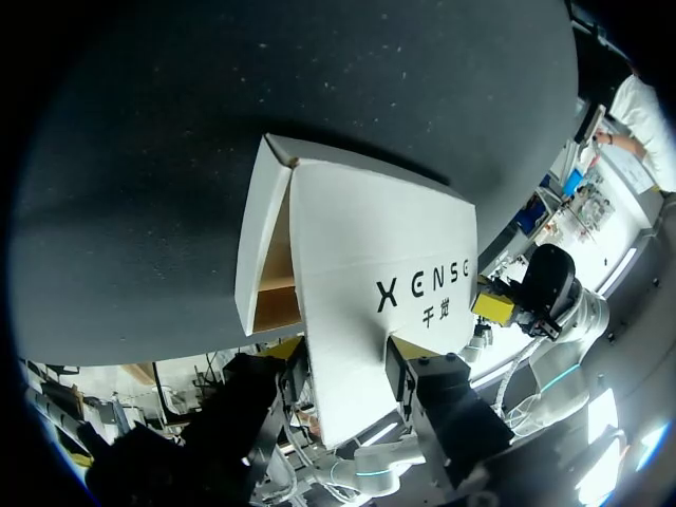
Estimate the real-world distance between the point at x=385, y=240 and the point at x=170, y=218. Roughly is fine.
5 in

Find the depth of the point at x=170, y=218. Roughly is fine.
4 in

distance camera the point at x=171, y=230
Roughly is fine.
4 in

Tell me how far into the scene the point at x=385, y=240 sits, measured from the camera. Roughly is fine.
4 in

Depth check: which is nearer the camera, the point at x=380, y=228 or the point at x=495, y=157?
the point at x=380, y=228

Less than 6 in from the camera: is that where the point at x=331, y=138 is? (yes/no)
yes

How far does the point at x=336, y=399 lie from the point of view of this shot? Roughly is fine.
4 in

